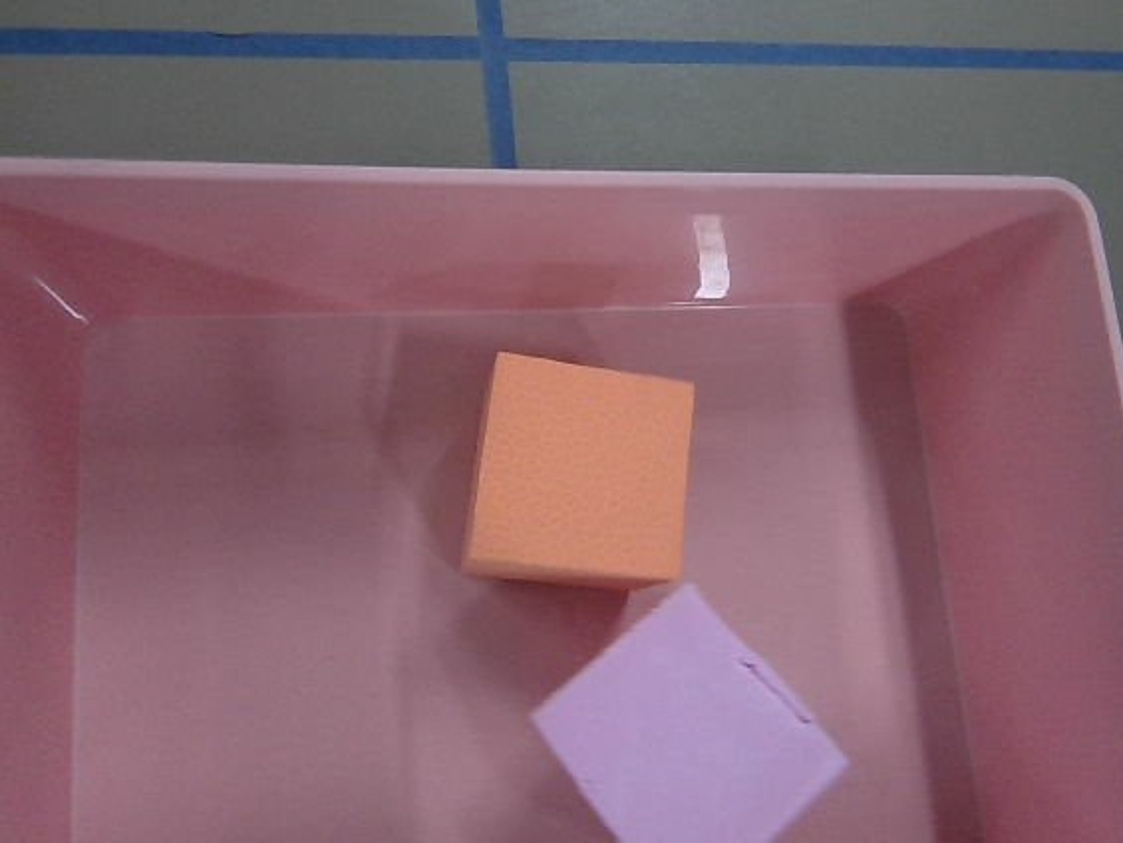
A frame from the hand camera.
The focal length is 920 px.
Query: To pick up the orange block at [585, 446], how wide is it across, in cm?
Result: About 6.2 cm.
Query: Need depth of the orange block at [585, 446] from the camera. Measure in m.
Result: About 0.276 m.
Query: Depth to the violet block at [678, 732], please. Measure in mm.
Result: About 250 mm.
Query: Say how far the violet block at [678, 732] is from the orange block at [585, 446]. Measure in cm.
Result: About 8.4 cm.
